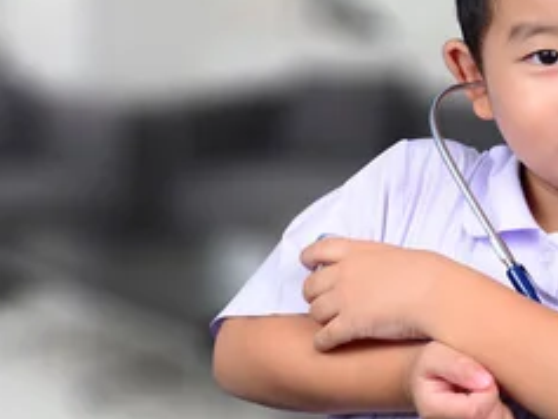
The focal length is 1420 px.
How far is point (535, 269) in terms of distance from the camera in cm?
58

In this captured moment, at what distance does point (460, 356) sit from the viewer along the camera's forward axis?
0.53 meters

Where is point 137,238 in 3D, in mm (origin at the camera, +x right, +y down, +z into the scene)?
(-387, 81, 3872)

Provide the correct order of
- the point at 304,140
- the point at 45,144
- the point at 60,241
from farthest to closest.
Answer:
the point at 45,144 > the point at 60,241 > the point at 304,140

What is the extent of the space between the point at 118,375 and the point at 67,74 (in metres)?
2.50

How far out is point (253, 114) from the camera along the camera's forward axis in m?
3.76

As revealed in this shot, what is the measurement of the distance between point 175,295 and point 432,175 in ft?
8.26

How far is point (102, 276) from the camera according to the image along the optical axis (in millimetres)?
3425

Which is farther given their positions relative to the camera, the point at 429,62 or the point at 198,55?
the point at 198,55

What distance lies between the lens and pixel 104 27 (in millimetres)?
5891

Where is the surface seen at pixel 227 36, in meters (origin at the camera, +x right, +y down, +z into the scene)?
(-0.23, -0.78, 6.42)

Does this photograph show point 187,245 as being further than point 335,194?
Yes

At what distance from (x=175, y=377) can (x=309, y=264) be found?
3.25 m

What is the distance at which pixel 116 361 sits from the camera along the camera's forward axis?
3.85 meters

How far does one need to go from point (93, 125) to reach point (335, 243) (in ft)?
13.6

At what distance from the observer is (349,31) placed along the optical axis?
616 cm

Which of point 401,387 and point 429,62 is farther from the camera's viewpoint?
point 429,62

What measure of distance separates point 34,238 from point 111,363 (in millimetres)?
403

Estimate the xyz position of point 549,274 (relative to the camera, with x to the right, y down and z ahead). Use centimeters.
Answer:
(11, 3, 58)

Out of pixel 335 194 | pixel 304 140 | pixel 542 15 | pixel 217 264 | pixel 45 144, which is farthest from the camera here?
pixel 45 144

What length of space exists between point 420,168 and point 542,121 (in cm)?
9

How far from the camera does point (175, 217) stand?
12.4 ft

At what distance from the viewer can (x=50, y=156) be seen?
4912 mm
